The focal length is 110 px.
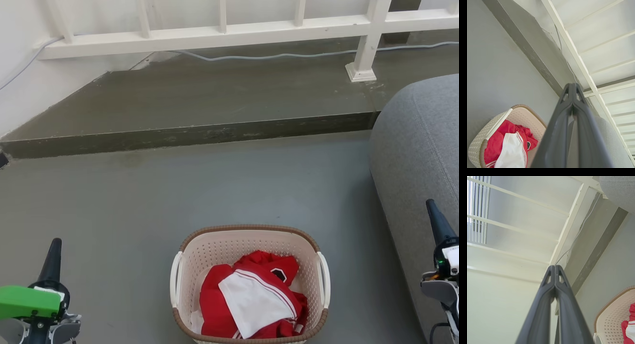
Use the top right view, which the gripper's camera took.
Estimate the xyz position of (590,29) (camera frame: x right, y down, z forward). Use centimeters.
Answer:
(31.7, -44.4, 87.9)

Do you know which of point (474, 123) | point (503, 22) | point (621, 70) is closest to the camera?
point (474, 123)

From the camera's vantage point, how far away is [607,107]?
3.763 feet

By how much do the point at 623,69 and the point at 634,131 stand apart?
0.77 m

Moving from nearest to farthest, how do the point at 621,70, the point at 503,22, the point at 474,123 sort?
the point at 474,123
the point at 503,22
the point at 621,70

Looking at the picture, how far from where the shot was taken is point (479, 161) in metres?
0.32

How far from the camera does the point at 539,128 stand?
1.756 feet

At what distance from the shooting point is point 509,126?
48.4 centimetres

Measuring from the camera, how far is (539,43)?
77.2 centimetres

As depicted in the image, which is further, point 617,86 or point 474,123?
point 617,86

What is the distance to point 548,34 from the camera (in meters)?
0.91

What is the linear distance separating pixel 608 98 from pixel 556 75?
730mm

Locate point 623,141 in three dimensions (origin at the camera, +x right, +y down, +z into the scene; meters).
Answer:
(0.888, 0.709, 1.294)

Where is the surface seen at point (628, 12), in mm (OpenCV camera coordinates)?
(550, -516, 715)

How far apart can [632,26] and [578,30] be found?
420 mm

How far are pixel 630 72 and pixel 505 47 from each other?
1067 millimetres

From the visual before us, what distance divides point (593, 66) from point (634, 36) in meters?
0.42

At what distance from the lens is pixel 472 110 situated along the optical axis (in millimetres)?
446

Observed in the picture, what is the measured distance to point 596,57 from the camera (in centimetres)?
101.1

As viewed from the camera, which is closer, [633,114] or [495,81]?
[495,81]

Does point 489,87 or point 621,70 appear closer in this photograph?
point 489,87

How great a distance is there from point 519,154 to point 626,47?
3.399 ft

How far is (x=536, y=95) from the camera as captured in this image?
72.2 cm
